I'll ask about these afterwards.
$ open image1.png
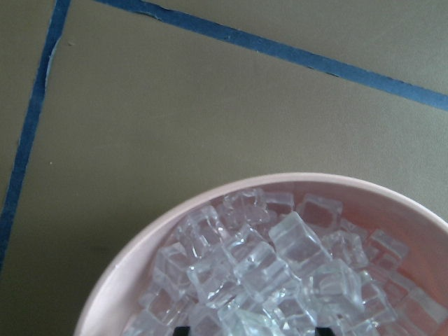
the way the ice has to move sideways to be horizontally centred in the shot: left.
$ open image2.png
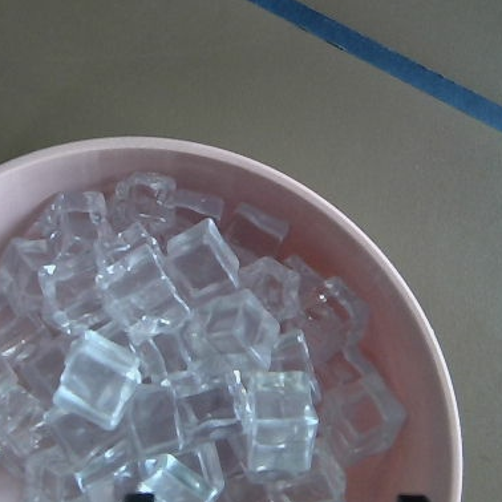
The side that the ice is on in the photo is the left.
